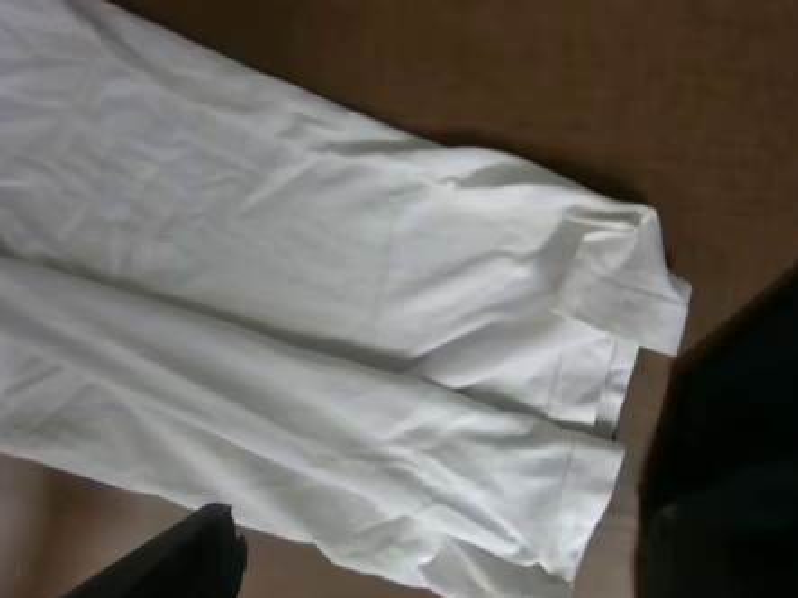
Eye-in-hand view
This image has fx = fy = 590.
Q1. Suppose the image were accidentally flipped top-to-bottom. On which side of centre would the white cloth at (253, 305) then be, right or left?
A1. Left.

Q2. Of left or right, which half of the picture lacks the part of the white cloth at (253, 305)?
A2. Right.

